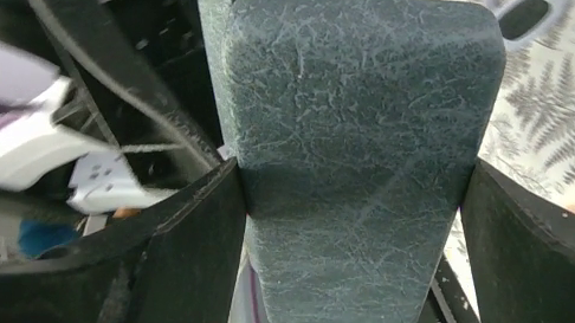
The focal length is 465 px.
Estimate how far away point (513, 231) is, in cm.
9.2
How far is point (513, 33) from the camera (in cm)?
40.7
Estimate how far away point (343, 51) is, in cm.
10.2
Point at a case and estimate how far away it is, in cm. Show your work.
Position in the image: (353, 127)
Endpoints: (233, 152), (494, 96)
Span in the image = sqrt((494 - 233)**2 + (152 - 96)**2) = 267 px
Physical span ~ 6.9 cm
Depth = focal length * physical span / span in the image = 465 * 6.9 / 267 = 12.0 cm
